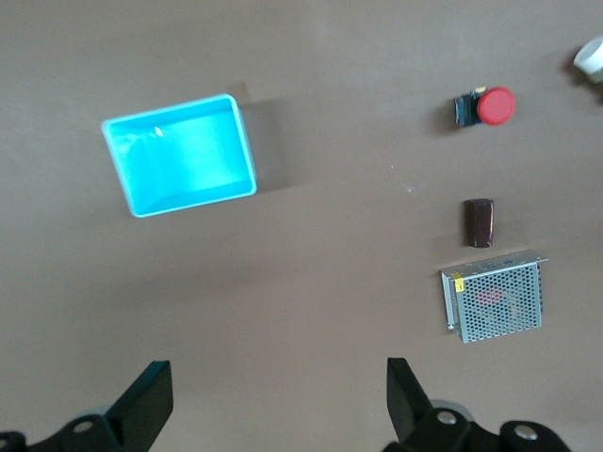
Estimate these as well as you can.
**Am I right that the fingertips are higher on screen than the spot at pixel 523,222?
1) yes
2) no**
2

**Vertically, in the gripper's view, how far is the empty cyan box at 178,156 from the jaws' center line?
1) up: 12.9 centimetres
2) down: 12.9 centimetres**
1

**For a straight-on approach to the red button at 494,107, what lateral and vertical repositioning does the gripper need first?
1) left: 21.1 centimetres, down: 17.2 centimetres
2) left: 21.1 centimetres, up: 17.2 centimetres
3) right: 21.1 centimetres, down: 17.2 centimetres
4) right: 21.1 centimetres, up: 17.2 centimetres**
4

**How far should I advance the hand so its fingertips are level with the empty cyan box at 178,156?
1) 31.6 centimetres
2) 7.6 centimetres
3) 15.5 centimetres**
1

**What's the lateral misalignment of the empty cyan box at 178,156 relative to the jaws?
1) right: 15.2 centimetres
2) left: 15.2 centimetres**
2

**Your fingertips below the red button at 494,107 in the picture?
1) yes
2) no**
1

